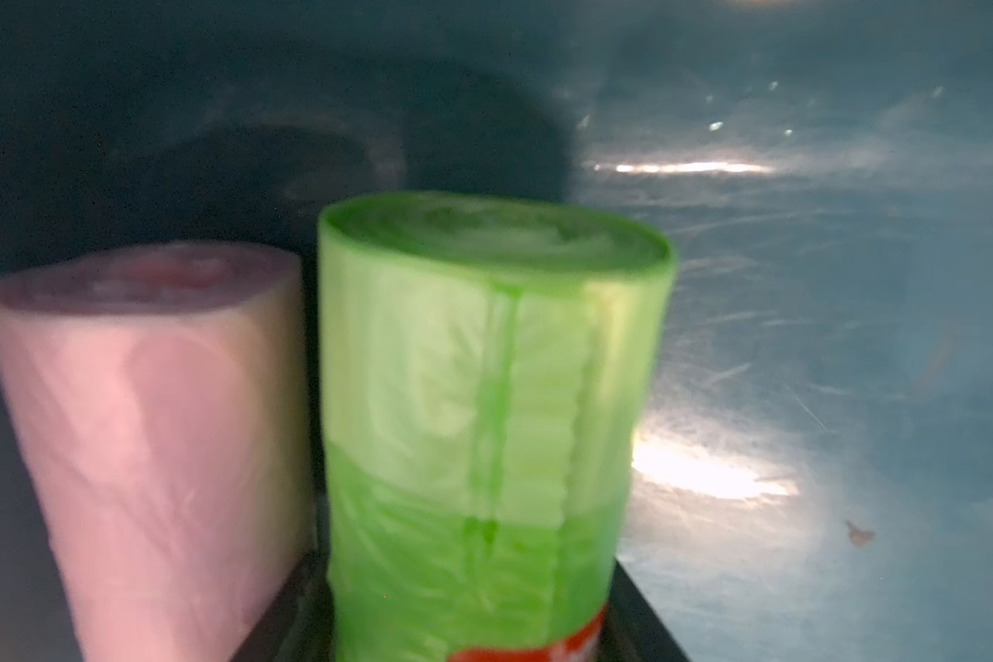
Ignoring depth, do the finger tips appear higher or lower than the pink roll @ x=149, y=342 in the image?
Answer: Lower.
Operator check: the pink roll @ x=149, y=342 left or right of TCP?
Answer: Left.
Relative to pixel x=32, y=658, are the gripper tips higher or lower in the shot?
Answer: Higher.
